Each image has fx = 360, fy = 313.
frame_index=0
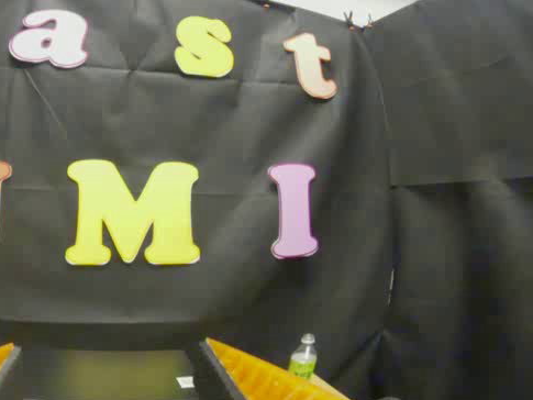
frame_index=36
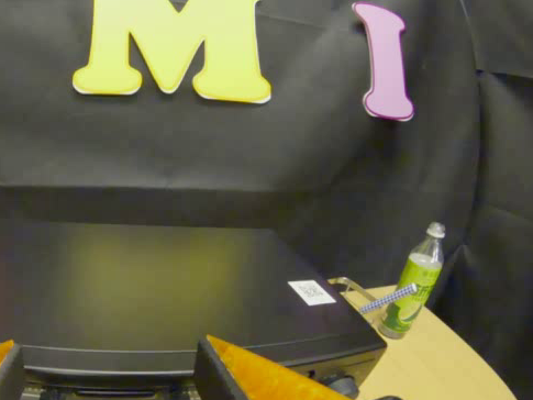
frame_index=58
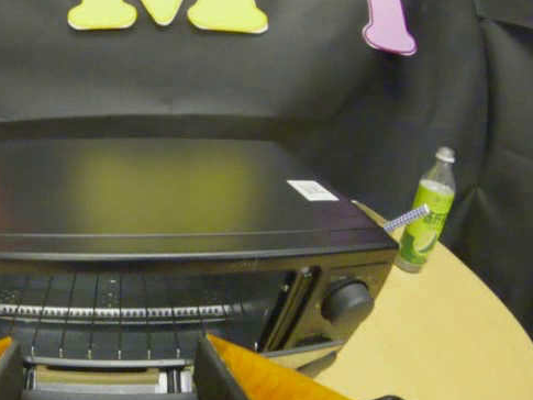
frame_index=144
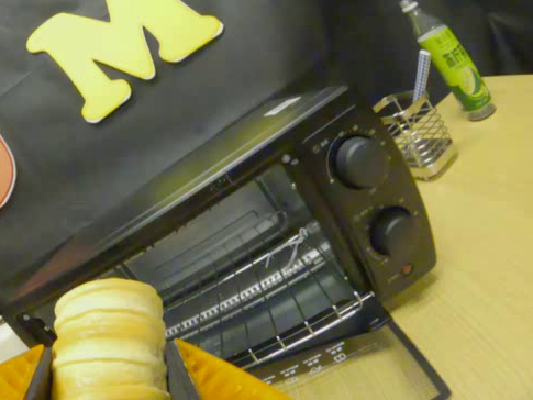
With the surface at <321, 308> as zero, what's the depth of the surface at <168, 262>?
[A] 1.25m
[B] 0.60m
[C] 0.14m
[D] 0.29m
[C]
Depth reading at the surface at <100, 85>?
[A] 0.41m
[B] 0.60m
[B]
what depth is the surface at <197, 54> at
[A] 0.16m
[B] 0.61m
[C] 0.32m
[B]
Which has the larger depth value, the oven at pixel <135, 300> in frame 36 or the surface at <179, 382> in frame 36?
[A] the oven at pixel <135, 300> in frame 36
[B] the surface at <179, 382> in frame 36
[A]
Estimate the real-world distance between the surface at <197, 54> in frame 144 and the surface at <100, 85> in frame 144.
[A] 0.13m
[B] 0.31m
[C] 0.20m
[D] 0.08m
[C]
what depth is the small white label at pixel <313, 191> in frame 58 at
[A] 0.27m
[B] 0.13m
[A]
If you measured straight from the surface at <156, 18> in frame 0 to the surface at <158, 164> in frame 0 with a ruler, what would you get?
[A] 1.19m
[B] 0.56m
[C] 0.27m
[B]
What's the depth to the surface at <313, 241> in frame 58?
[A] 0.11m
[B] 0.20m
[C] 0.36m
[B]
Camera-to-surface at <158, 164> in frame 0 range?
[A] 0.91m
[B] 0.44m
[A]
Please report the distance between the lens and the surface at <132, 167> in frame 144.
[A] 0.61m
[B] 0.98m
[A]
